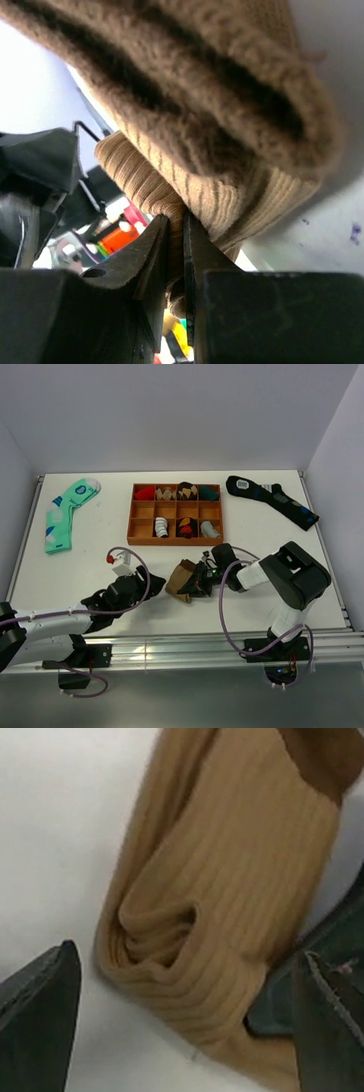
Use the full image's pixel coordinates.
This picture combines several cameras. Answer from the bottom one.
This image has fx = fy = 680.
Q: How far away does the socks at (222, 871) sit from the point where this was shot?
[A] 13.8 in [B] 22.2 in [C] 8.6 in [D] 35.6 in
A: C
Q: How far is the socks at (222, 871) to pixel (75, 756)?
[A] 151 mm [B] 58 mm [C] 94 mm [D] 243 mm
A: B
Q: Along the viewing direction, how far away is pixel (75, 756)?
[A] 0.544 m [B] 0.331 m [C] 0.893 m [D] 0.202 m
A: D
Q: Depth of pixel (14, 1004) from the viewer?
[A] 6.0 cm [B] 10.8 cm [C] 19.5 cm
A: B
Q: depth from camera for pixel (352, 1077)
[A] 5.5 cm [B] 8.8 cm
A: B
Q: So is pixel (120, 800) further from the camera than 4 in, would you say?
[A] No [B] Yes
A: B
